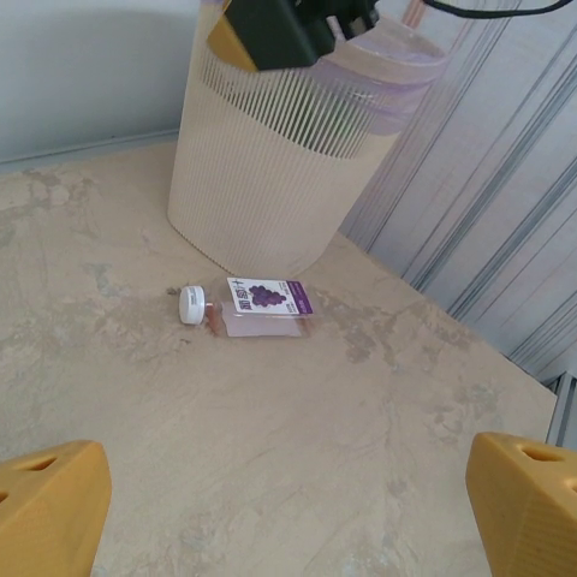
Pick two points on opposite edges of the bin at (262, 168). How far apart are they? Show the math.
Physical span ≈ 22.9 cm
Edges: (181, 125), (384, 158)
Apparent span = √((384 - 181)² + (158 - 125)²) = 206 px
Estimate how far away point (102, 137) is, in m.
0.79
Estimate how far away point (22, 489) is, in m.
0.07
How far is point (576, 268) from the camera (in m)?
0.64
